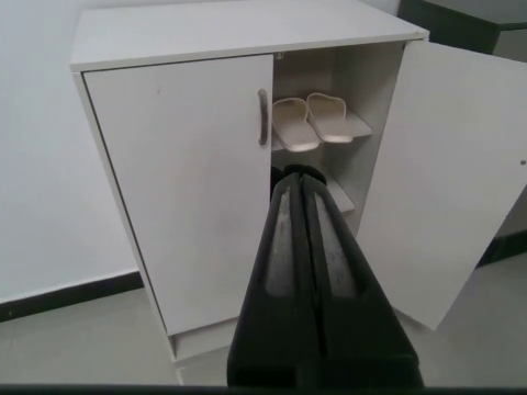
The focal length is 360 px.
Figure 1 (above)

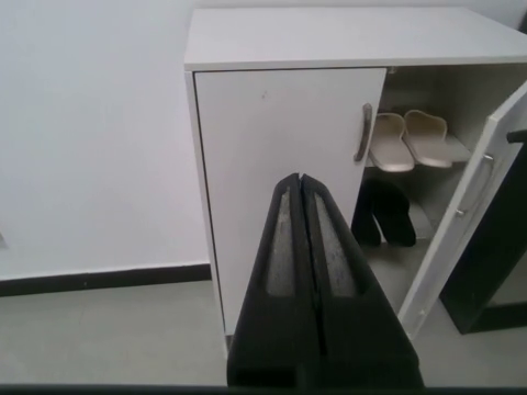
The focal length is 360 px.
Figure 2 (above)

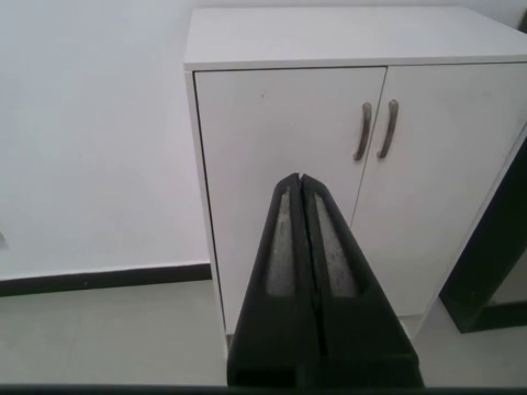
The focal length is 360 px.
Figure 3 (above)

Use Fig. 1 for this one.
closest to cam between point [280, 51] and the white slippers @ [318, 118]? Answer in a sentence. It's point [280, 51].
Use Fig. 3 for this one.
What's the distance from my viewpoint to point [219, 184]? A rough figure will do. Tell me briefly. About 56cm from the camera.
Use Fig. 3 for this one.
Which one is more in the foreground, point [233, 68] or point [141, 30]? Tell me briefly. Closer: point [233, 68]
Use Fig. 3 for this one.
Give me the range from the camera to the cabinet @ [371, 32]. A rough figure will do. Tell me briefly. 55cm or so.
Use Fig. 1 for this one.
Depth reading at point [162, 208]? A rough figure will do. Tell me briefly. About 61cm.
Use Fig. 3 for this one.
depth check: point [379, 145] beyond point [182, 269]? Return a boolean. false
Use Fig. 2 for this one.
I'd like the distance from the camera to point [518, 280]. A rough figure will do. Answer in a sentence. The depth is 87cm.
